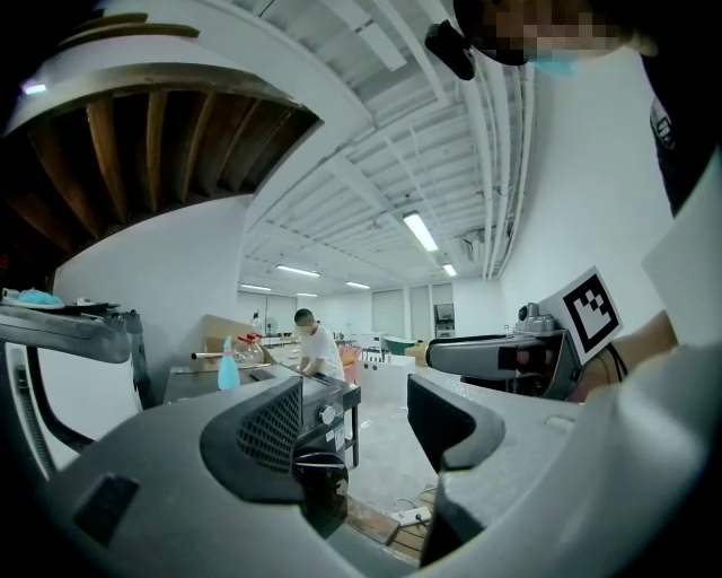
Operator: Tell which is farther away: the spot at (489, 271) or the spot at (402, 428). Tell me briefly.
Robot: The spot at (489, 271) is deeper.
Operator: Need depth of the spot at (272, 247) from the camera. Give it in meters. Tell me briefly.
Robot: It's 3.71 m away.
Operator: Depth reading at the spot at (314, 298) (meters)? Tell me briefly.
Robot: The depth is 7.25 m.
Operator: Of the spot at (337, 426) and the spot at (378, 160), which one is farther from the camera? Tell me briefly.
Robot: The spot at (378, 160) sits farther back.
